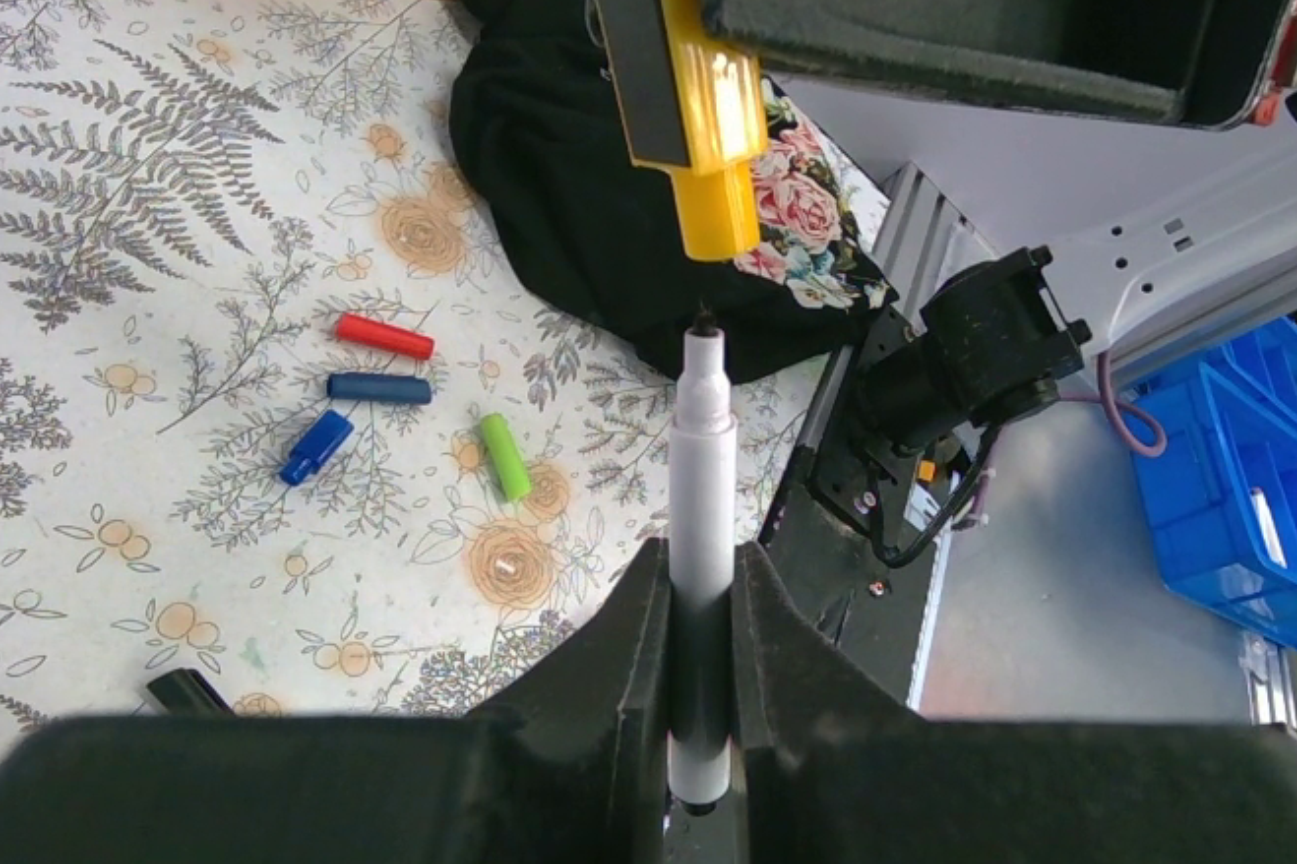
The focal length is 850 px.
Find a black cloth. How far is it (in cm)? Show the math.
Location: (581, 207)
Edges: (478, 41), (768, 373)
Size in the image = √((768 - 478)² + (373 - 41)²) = 441 px
Physical size ≈ 24.3 cm
Depth = focal length × physical size / size in the image = 850 × 24.3 / 441 = 46.8 cm
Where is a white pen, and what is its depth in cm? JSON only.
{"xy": [703, 424], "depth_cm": 10.9}
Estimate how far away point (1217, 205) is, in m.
0.42
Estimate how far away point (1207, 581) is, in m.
0.72
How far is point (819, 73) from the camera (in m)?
0.10
